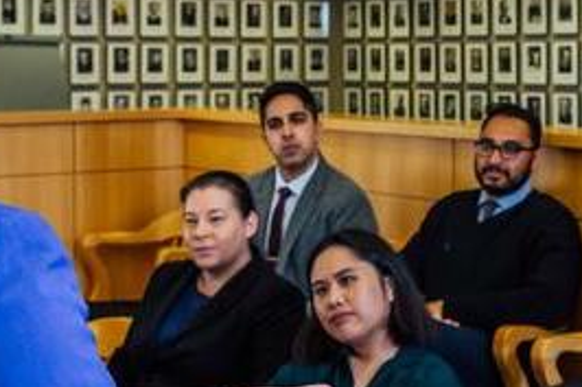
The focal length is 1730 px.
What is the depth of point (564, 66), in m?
10.070
